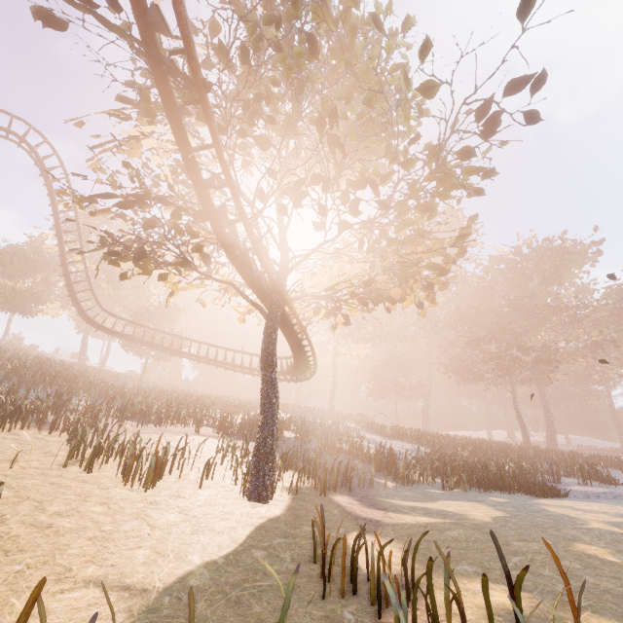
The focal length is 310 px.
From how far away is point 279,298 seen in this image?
1196cm

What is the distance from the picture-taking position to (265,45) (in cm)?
1111

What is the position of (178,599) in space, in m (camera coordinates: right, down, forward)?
(-1.90, 4.12, 4.46)

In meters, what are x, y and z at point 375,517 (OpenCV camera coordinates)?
(1.85, 5.98, 9.05)

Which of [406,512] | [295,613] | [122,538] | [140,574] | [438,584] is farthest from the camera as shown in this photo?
[406,512]

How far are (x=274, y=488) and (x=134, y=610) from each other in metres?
6.20

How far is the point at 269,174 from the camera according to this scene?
32.6ft

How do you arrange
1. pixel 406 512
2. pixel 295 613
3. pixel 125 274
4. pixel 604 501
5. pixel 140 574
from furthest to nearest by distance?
pixel 604 501 → pixel 125 274 → pixel 406 512 → pixel 140 574 → pixel 295 613

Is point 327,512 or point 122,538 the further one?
point 327,512

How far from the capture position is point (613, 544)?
292 inches

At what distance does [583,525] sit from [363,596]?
8.43 m

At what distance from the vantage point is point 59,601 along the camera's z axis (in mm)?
4145

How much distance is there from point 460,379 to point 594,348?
1878 centimetres

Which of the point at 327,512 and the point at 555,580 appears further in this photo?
the point at 327,512

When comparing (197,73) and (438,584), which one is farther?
(197,73)

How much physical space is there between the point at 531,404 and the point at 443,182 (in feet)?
260

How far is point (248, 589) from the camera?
193 inches

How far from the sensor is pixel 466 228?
15258 mm

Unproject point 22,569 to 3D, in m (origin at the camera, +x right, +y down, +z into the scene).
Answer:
(-4.34, 3.89, 4.69)

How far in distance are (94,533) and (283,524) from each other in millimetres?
4022

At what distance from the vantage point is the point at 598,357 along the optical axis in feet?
167

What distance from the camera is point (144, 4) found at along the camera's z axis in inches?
278

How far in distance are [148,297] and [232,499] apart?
48.9m
